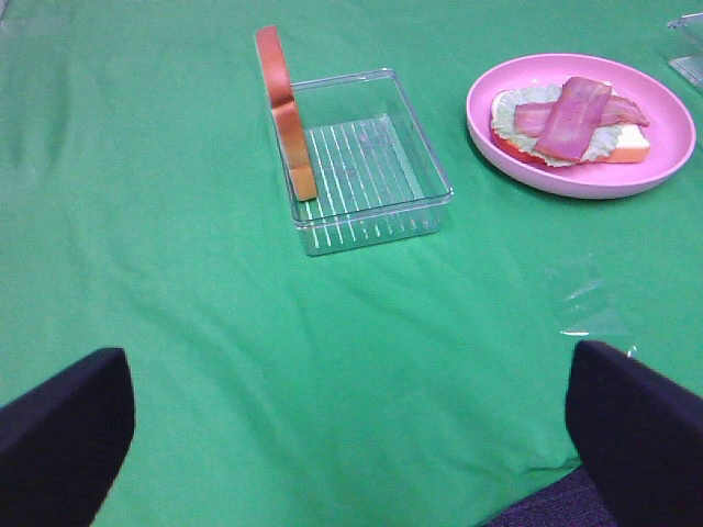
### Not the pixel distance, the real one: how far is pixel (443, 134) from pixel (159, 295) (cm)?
31.8 cm.

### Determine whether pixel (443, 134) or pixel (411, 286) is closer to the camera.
Pixel (411, 286).

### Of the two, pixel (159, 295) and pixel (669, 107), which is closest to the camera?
Pixel (159, 295).

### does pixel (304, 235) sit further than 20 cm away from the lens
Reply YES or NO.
YES.

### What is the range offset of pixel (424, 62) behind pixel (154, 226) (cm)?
16.0 cm.

